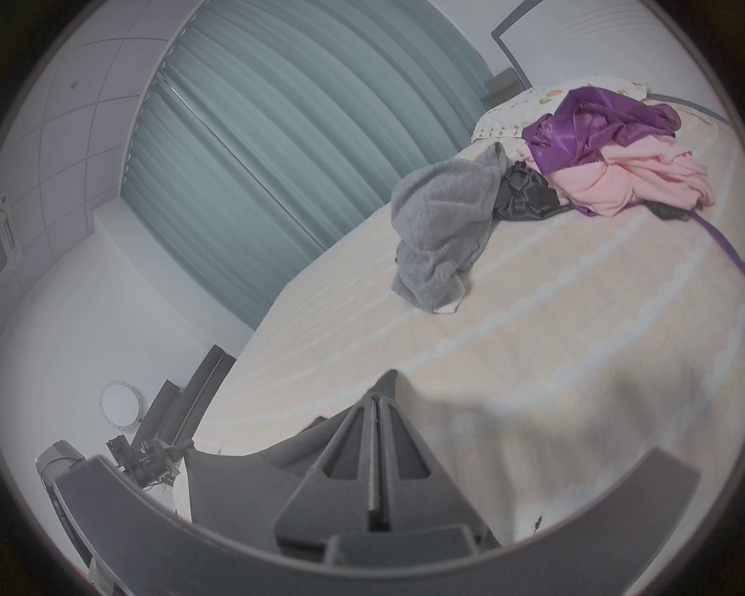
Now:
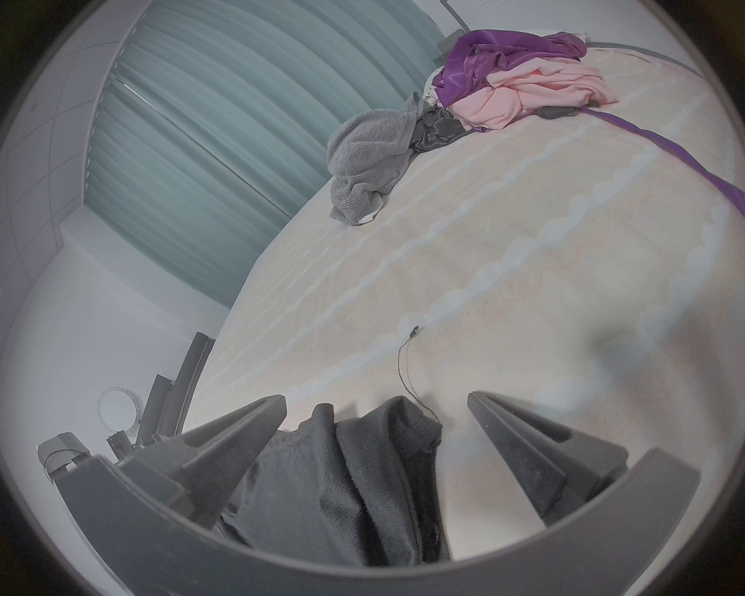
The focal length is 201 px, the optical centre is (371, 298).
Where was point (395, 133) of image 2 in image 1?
[478, 194]
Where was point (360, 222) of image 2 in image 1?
[435, 312]
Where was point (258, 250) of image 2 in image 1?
[286, 275]
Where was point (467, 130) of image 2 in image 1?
[563, 205]
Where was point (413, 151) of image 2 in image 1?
[495, 218]
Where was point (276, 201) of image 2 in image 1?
[310, 229]
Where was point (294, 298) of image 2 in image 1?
[340, 386]
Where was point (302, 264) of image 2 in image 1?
[347, 334]
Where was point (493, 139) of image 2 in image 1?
[608, 235]
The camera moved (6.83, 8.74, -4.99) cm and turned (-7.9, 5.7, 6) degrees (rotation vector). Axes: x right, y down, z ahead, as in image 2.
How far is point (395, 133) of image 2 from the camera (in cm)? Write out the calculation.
In image 1: (478, 194)
Lens distortion: too large to triangulate
Estimated depth ~ 28.1 cm
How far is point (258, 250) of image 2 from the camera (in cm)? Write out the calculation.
In image 1: (286, 275)
Lens distortion: too large to triangulate
Estimated depth ~ 171.8 cm
